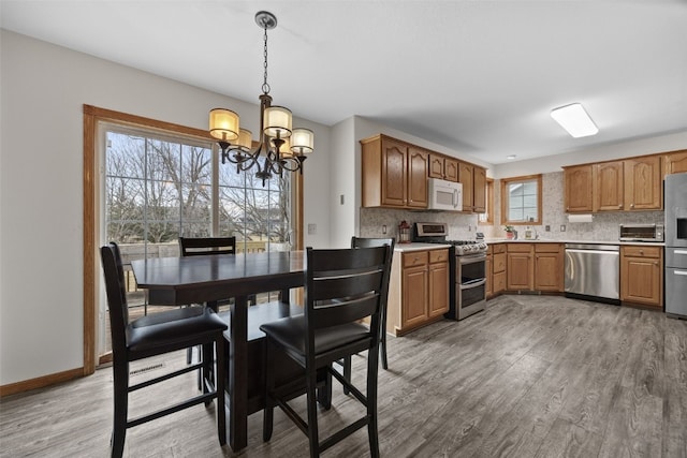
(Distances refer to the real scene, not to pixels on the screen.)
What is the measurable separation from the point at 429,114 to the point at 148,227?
123 inches

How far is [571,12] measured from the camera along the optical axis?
5.78ft

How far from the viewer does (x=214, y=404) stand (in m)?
1.83

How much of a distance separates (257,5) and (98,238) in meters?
2.08

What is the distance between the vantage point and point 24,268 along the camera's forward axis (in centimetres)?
199

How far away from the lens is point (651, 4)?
1693 mm

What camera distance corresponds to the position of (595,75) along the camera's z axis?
8.10 feet

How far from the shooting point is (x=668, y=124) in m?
3.63

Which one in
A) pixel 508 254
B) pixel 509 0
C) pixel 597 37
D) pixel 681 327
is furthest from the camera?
pixel 508 254

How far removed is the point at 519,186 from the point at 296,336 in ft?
18.9

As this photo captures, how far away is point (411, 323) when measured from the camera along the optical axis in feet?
9.95

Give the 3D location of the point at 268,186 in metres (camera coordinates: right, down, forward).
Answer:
(-0.84, -0.48, 3.27)

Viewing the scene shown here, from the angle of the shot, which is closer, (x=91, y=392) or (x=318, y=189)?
(x=91, y=392)

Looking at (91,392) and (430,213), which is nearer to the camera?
(91,392)

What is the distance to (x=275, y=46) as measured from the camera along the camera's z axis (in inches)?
83.0

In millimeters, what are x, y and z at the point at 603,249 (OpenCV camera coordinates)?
(3713, 291, 4156)

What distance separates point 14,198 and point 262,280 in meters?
2.02

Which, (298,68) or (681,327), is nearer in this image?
(298,68)

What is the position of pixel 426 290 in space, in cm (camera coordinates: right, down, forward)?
(91, 67, 320)

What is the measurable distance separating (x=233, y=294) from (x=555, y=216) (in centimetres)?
578

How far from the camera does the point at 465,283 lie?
354 centimetres

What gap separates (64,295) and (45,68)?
1.63 m

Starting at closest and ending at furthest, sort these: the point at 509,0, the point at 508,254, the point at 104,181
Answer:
the point at 509,0, the point at 104,181, the point at 508,254
